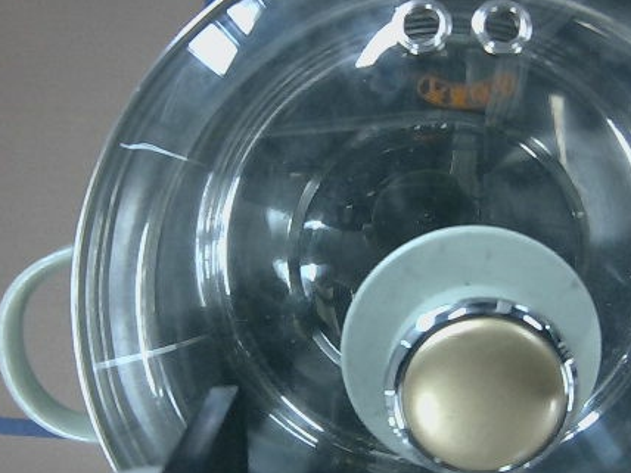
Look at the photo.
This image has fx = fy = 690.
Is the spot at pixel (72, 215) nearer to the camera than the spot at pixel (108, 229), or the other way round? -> The spot at pixel (108, 229).
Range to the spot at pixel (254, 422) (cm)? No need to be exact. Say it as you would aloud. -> Twenty-seven centimetres.
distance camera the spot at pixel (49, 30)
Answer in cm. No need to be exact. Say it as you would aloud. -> Thirty-five centimetres.
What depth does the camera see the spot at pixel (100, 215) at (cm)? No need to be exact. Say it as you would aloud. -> Twenty-two centimetres.
